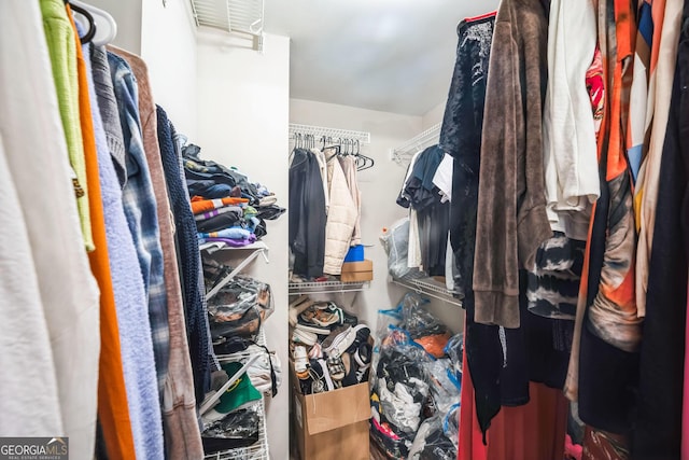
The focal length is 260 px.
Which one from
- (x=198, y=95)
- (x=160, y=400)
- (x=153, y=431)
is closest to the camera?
(x=153, y=431)

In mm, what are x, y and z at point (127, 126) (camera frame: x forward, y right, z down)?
(412, -342, -163)

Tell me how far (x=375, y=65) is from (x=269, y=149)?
0.83 m

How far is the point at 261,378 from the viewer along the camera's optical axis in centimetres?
96

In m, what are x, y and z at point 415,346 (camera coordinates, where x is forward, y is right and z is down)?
(1.65, 0.44, 0.73)

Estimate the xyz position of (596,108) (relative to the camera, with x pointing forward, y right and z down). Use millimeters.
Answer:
(476, 459, -221)

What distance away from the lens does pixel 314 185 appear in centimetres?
155

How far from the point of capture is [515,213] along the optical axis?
501 millimetres

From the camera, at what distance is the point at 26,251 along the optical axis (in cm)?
21

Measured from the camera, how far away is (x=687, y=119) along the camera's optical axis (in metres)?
0.34

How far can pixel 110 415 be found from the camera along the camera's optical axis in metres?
0.29

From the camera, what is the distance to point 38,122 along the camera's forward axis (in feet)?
0.76

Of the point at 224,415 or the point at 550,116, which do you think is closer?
the point at 550,116

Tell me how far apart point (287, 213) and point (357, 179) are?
2.62 feet

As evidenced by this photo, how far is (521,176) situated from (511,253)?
0.16 m

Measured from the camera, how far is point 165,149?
0.57 metres

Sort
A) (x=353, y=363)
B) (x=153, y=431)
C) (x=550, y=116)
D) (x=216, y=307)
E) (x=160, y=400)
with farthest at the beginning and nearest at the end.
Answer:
1. (x=353, y=363)
2. (x=216, y=307)
3. (x=550, y=116)
4. (x=160, y=400)
5. (x=153, y=431)

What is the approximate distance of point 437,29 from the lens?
1.29 meters

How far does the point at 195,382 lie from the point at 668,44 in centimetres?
106

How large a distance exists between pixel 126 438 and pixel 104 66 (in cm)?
49

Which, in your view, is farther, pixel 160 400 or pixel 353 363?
pixel 353 363

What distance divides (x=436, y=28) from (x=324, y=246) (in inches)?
48.9

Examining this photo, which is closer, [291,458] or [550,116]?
[550,116]
